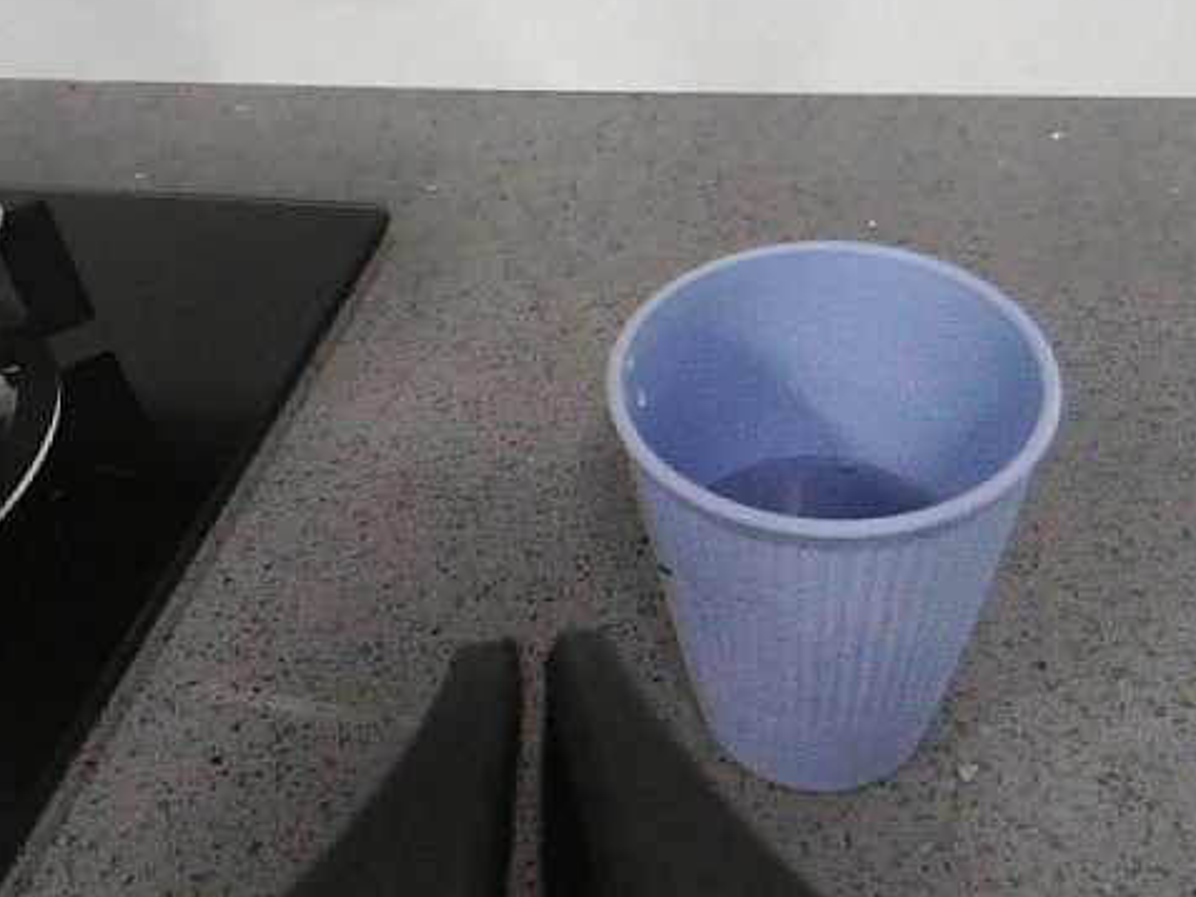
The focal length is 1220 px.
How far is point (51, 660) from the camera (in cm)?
33.2
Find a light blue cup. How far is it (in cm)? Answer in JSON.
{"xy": [838, 547], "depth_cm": 20.2}
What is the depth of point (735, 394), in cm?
27.1
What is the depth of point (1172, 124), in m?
0.455
